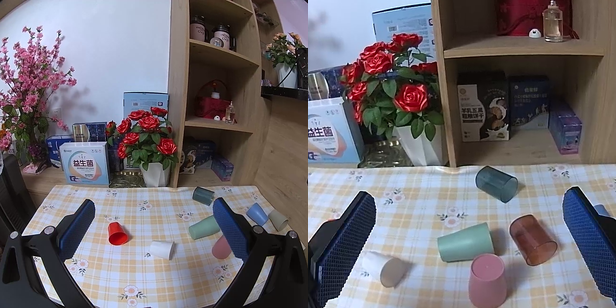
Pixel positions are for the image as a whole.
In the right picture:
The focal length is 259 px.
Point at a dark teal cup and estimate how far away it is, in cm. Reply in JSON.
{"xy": [497, 183], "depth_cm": 61.6}
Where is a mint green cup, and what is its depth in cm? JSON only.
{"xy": [465, 242], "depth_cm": 46.1}
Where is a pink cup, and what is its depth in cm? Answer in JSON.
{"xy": [487, 281], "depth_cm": 33.8}
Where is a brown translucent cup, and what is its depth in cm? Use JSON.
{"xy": [533, 240], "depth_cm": 44.3}
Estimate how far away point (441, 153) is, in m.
0.776
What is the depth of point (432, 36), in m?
0.861
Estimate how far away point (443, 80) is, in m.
0.628
